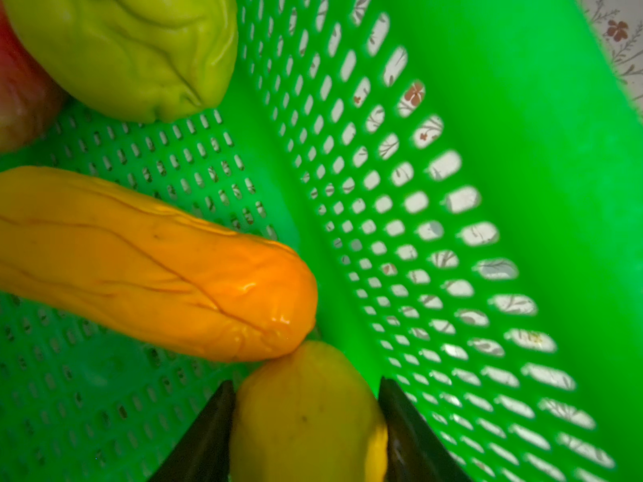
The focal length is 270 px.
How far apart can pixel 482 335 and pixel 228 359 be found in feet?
0.240

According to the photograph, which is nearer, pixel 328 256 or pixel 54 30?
pixel 54 30

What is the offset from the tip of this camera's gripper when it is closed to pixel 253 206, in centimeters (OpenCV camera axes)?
(-2.6, -6.6, 3.1)

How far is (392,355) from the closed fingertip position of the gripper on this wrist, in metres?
0.040

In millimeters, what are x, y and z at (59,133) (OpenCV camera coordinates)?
(-117, -45, 114)

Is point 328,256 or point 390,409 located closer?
point 390,409

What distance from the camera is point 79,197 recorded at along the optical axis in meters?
0.079

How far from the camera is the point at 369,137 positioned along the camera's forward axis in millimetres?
72

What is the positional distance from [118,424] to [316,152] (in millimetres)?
130

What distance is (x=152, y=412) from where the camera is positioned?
10.9cm

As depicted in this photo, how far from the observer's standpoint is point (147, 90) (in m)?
0.086

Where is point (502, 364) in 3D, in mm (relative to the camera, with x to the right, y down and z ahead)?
(42, 27, 66)

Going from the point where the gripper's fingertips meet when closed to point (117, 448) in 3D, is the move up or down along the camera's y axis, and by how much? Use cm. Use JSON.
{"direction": "down", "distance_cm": 2.8}

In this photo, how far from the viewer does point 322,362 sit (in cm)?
8.9

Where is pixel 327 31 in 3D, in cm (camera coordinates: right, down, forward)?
(0.1, -5.0, 6.9)

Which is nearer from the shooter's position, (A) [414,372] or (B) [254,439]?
(B) [254,439]

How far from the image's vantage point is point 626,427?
4.8 cm

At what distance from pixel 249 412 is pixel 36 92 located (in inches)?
5.03

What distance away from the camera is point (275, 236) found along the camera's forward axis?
0.126m

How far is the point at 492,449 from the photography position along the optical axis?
8.2 centimetres

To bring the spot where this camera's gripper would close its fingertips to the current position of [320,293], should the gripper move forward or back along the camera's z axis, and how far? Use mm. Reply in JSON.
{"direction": "forward", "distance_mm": 31}

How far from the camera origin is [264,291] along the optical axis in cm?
8.6

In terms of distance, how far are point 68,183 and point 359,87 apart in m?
0.092

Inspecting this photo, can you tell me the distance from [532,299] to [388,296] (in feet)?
0.156

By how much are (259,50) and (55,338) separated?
0.450ft
